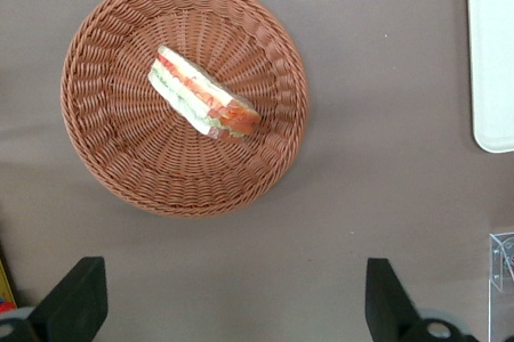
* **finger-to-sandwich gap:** 33.7 centimetres
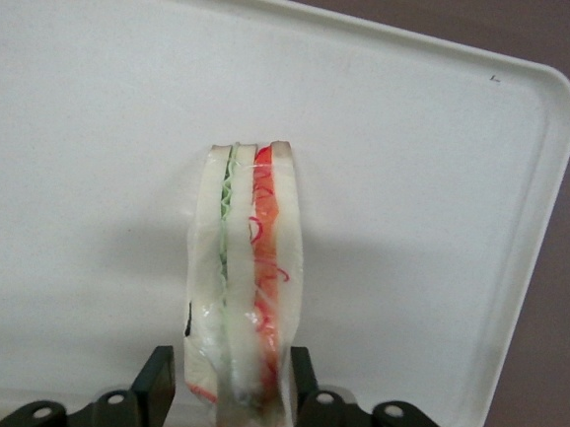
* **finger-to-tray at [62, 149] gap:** 14.9 centimetres
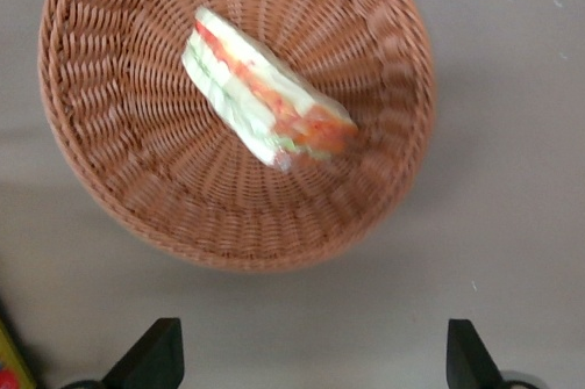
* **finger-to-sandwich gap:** 17.6 centimetres
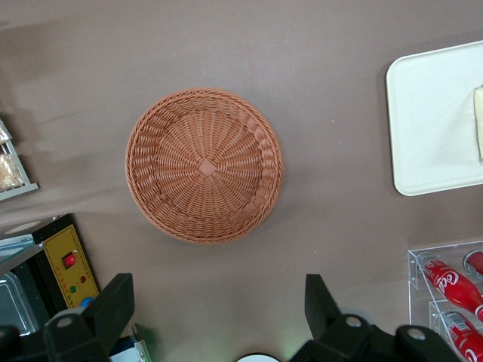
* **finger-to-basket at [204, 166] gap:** 43.9 centimetres
